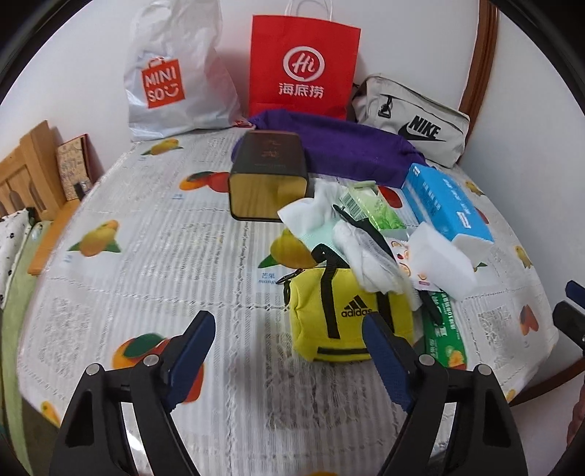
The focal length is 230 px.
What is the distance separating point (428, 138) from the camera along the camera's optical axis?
427mm

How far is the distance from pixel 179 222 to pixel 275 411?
0.699 ft

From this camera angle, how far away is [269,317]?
0.176m

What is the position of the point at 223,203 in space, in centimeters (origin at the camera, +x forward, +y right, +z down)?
(26.2, -7.9, -6.2)

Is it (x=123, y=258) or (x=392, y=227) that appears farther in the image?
(x=392, y=227)

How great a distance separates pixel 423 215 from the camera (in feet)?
0.877

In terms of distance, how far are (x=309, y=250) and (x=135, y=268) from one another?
0.575 ft

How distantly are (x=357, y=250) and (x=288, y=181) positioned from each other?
0.303ft

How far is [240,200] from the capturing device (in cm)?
22.5

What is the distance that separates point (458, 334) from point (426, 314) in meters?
0.046

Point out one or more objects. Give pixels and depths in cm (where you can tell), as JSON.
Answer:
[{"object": "dark tin box", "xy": [271, 176], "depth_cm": 20.4}, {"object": "green snack packet", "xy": [445, 337], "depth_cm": 17.0}, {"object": "white sponge block", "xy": [439, 256], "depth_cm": 17.1}, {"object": "wooden headboard", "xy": [25, 173]}, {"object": "blue tissue pack", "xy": [446, 200], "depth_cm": 23.0}, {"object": "white Miniso bag", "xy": [171, 72]}]

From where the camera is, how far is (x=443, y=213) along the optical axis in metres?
0.222

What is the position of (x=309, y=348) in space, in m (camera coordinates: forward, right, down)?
(0.140, 0.014, 0.062)

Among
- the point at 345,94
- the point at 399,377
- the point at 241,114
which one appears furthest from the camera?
the point at 241,114

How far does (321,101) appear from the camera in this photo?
41.3 centimetres

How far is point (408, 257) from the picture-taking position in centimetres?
19.7

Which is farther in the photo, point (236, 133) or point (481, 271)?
point (236, 133)

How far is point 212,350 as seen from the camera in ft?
0.503
